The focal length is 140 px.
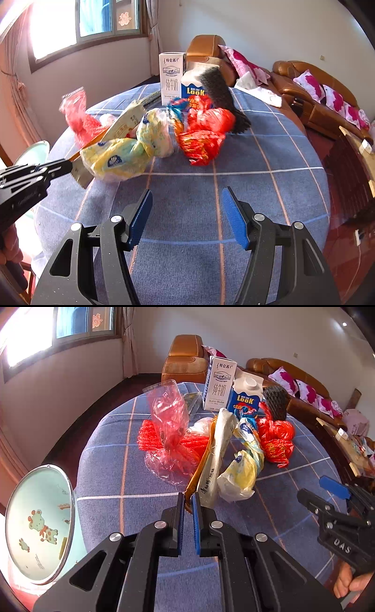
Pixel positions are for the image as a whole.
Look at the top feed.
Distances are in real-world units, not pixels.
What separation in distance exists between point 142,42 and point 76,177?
233.6cm

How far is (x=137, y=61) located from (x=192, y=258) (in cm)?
229.9

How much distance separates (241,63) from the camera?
1.04 meters

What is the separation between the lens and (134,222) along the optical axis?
0.07m

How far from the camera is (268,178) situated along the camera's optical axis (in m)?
0.18

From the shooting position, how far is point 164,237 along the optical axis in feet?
0.44

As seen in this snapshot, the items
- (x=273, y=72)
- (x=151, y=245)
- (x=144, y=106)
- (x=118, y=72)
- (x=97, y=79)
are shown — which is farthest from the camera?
(x=273, y=72)

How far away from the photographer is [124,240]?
0.198ft

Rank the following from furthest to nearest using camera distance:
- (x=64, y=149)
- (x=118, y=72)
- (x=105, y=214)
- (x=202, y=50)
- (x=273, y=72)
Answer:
(x=273, y=72) > (x=118, y=72) > (x=202, y=50) > (x=64, y=149) > (x=105, y=214)

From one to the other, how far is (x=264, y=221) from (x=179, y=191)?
0.397 feet

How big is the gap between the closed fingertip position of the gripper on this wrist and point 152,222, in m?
0.06

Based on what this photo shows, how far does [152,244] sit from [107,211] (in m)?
0.07

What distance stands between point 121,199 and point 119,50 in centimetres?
193.0

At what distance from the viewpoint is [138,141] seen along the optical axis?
6.74 inches

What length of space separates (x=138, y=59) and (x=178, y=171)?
2.21 m

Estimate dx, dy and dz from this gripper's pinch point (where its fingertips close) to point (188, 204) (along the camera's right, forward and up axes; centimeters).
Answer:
(0.3, 3.5, -2.3)

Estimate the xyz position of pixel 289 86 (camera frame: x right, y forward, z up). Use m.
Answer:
(1.175, 1.190, 0.760)

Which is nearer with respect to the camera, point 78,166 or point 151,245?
point 151,245

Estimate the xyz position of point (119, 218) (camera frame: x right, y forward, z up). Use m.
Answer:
(-0.038, 0.071, -0.037)

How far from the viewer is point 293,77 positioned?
1422 millimetres

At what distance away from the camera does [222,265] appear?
0.351ft

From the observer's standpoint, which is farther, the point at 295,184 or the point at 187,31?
the point at 187,31

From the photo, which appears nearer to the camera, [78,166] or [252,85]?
[78,166]

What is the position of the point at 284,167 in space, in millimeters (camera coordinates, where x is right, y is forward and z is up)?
(160, 195, -23)

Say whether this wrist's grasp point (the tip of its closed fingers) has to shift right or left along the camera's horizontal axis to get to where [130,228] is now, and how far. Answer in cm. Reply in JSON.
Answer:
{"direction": "left", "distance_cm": 3.1}

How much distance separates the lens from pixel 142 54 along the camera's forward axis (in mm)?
1785

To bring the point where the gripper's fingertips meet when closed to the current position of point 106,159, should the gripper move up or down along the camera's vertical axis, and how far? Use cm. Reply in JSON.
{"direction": "up", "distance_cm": 3.0}
